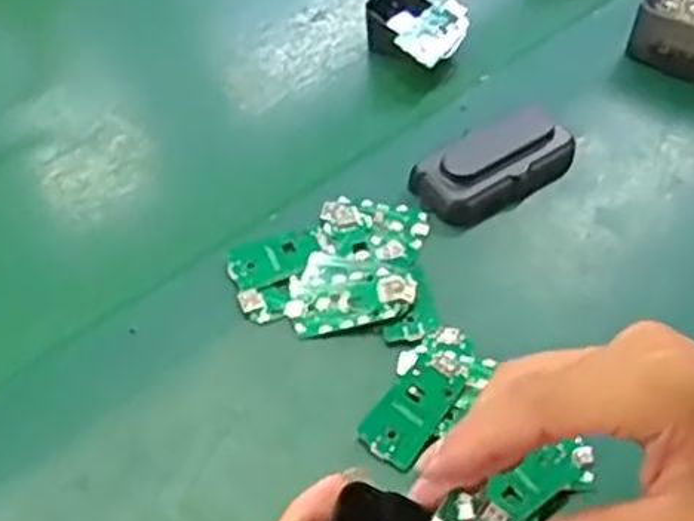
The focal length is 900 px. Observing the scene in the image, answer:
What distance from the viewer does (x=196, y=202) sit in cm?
97.8

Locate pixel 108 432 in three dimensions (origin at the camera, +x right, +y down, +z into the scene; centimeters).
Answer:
(-12.5, 9.0, 47.4)

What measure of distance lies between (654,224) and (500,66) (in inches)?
6.84

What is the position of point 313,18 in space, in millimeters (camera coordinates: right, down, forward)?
(-26, -185, 685)

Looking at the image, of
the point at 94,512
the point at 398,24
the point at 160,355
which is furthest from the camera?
the point at 398,24

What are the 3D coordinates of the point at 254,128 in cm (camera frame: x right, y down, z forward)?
(-10.3, -14.6, 99.3)

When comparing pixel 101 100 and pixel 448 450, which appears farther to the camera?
pixel 101 100

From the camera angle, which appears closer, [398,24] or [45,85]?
[398,24]

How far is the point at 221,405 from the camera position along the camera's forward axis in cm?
48.6

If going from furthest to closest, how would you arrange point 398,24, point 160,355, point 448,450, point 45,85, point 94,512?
point 45,85, point 398,24, point 160,355, point 94,512, point 448,450

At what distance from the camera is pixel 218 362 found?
1.631 ft

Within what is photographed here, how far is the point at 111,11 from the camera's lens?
903 mm

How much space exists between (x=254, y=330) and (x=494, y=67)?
283 millimetres

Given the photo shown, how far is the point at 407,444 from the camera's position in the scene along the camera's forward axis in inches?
18.12

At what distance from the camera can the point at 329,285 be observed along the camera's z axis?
51.0 cm

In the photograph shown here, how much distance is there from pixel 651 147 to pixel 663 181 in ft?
0.097

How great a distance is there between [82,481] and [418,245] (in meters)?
0.229

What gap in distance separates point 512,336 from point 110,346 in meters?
0.228

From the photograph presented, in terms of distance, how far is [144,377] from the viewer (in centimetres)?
49.1

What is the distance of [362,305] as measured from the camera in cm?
50.2

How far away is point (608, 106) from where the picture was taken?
630 mm

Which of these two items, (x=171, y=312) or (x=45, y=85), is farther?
(x=45, y=85)

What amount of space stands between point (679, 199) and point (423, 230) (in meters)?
0.171
